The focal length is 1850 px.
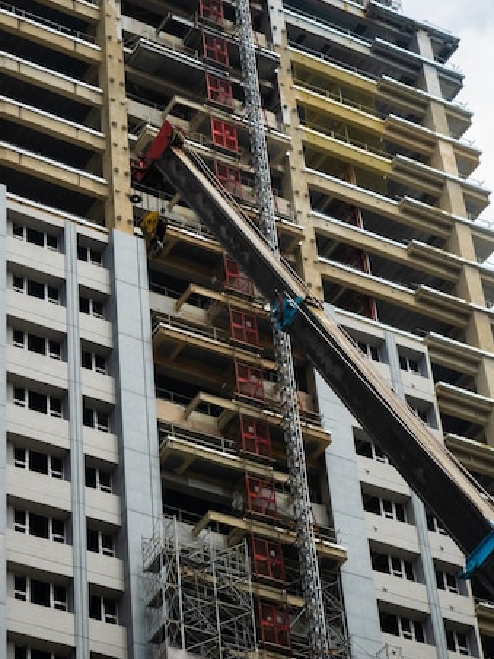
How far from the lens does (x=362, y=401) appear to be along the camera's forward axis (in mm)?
71185

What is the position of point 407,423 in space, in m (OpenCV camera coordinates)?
(5.97, 3.51, 69.03)

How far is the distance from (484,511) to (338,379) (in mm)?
10863

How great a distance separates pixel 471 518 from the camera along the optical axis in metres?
64.3

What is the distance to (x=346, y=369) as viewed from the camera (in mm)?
72755

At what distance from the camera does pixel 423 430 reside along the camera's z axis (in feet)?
225

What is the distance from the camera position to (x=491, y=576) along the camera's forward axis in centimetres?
6262

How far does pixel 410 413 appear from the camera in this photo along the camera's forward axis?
231 ft

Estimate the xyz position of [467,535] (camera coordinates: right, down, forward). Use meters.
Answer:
(7.62, 7.14, 64.07)

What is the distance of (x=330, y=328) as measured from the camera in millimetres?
75262

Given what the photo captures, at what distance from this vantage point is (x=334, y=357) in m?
73.6

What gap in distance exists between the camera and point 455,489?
65.2 m

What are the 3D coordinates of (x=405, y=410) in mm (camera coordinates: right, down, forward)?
(6049, 3082, 70529)

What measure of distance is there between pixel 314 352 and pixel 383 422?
20.6ft
